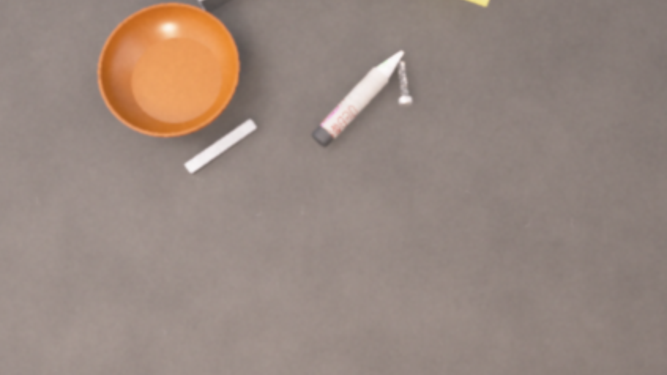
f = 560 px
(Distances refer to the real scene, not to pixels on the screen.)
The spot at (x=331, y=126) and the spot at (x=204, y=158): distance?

11 cm

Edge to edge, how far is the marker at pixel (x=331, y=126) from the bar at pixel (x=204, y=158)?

5 cm

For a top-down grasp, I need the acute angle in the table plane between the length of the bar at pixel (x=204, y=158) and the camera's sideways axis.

36°

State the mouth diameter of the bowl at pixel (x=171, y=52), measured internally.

11 cm

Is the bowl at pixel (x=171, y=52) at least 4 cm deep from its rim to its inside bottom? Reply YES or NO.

NO

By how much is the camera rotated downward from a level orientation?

78°

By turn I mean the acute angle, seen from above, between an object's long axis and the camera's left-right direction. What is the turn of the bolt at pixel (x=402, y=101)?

86°

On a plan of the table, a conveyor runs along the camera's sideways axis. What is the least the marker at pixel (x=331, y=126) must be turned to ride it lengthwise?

48°

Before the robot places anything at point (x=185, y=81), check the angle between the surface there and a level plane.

0°

